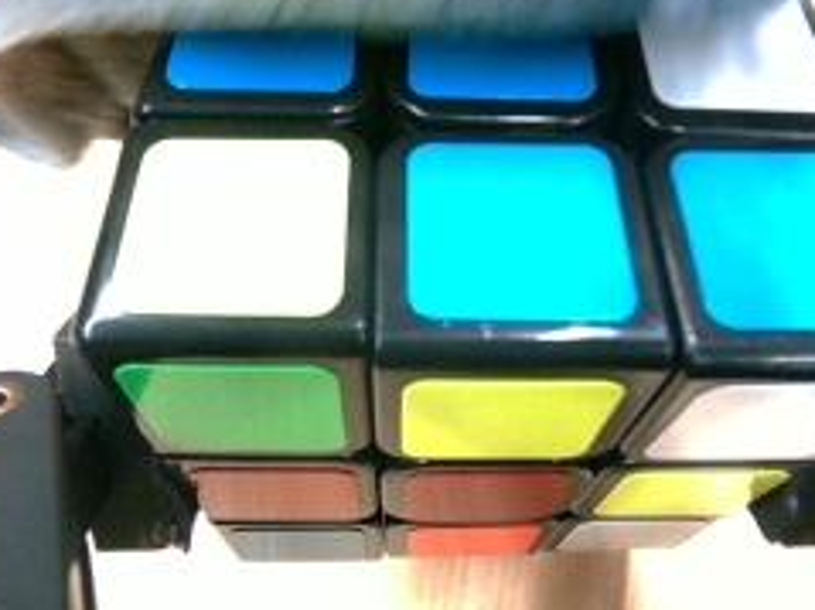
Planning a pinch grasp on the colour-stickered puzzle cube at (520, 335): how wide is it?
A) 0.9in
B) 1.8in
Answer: A
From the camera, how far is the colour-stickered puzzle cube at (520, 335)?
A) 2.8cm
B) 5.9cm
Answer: B
